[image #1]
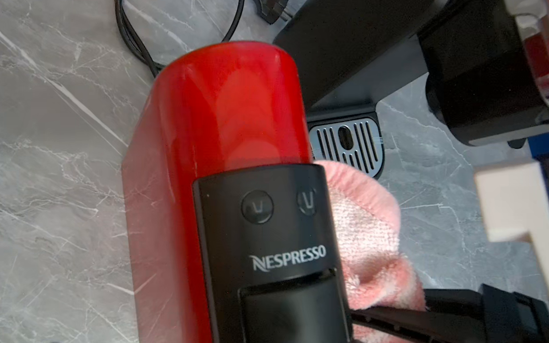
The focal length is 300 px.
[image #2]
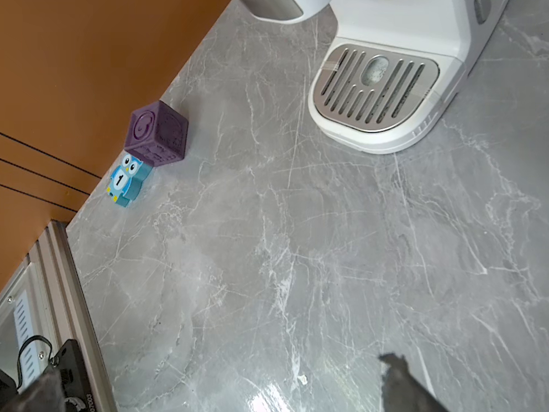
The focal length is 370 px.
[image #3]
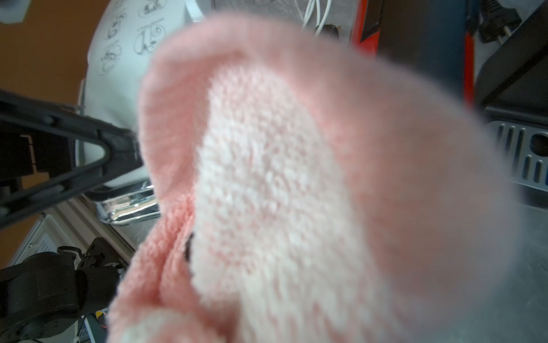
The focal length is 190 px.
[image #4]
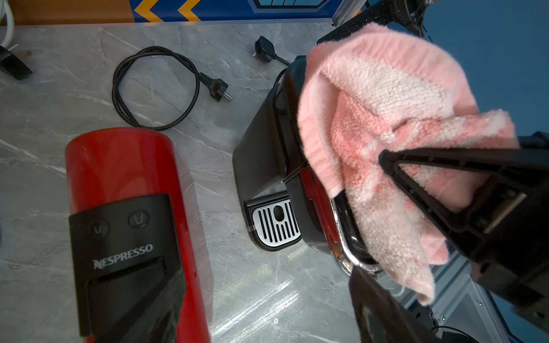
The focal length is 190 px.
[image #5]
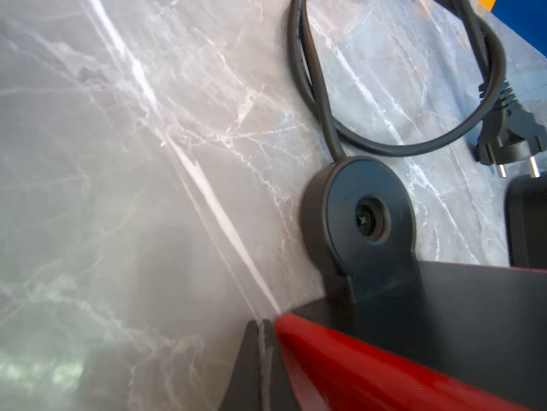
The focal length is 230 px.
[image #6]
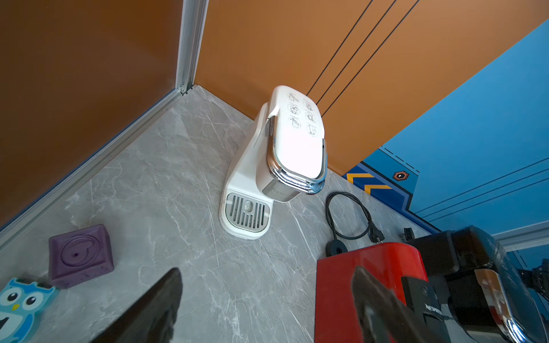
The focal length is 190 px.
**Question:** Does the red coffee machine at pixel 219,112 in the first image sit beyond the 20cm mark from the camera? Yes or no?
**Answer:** no

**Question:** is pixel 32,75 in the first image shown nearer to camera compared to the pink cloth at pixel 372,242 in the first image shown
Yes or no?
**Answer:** no

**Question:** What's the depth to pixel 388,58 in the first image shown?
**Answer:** 28.0cm

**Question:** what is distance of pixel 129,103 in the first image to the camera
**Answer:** 29.1cm

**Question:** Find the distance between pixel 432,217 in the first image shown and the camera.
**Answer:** 46.4cm

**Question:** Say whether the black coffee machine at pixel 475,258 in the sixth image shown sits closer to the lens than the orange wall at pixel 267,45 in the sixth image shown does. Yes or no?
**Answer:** yes

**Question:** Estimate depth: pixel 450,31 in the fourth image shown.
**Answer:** 43.6cm

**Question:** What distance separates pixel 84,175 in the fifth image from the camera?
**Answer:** 8.2cm

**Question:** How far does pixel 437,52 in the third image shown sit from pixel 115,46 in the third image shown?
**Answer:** 20.0cm

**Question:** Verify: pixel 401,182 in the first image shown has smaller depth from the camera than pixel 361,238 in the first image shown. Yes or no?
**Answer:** no

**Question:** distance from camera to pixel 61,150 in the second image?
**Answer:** 53.6cm

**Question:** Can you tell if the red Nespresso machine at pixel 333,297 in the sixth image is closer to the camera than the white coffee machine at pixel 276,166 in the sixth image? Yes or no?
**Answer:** no

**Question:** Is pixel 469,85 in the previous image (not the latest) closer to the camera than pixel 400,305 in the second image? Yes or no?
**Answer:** yes

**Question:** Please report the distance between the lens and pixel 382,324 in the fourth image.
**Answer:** 7.2cm

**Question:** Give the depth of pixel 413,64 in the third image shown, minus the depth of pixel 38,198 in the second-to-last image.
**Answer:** 3.0cm

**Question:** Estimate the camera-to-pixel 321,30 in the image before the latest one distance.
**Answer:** 14.7cm

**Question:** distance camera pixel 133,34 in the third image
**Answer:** 13.1cm

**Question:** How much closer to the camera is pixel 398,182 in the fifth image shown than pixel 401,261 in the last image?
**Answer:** 18.4cm

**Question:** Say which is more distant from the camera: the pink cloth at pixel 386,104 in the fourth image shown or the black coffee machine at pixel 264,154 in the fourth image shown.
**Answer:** the black coffee machine

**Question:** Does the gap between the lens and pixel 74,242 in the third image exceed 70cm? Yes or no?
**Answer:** no

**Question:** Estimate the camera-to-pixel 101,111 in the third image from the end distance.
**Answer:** 32.3cm

